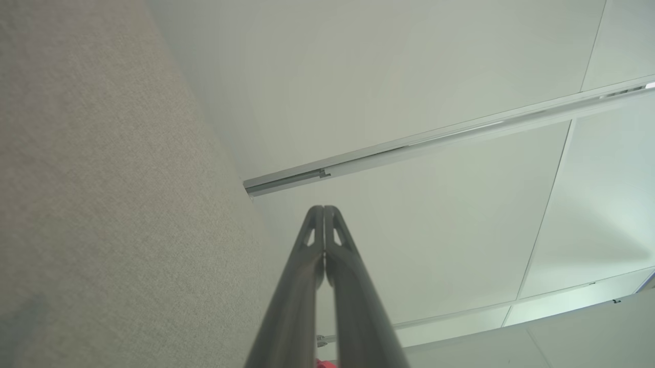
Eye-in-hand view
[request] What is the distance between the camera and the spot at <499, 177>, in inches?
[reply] Maybe 33.3 in.
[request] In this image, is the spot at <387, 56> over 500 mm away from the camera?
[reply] yes
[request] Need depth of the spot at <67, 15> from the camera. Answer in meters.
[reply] Roughly 0.169 m.
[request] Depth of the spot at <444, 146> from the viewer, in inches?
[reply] Close to 30.1 in.
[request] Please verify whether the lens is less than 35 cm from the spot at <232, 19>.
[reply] no
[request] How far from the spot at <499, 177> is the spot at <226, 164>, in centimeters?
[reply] About 87.6 cm apart.
